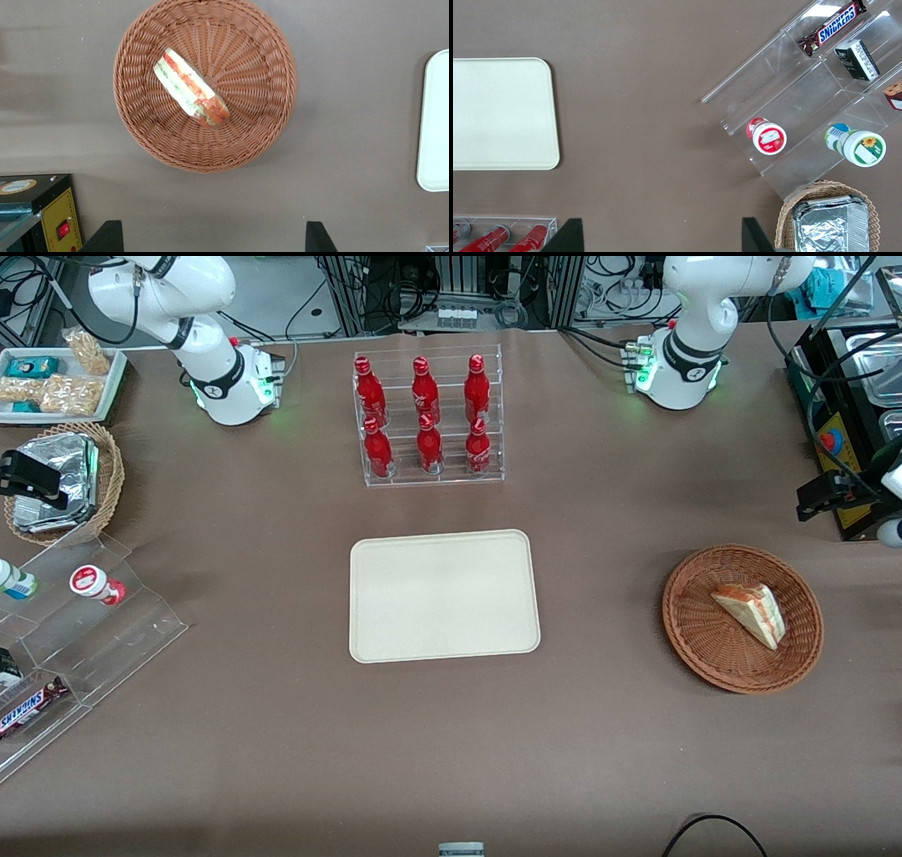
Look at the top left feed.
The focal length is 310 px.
What forward advance puts the fingertips level with the sandwich at (x=191, y=89)? A rough figure will do. Looks like 0.30 metres.
Determine if the basket at (x=254, y=51) is positioned left of the end effector. no
Gripper pointing at the sandwich at (x=191, y=89) with under 0.05 metres of offset from its axis? no
For this image, determine the depth of the basket at (x=254, y=51). A rough figure will do. Somewhere near 0.53 metres.
